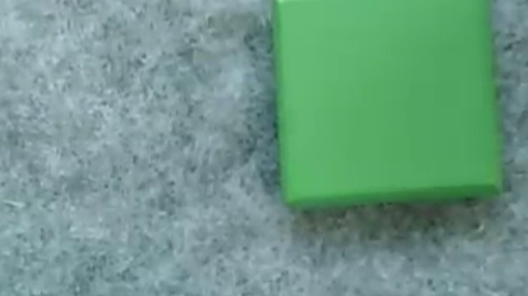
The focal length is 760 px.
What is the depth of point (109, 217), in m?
0.135
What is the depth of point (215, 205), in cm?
13.3
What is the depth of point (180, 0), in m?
0.136
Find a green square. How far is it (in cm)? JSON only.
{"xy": [388, 92], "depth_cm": 12.2}
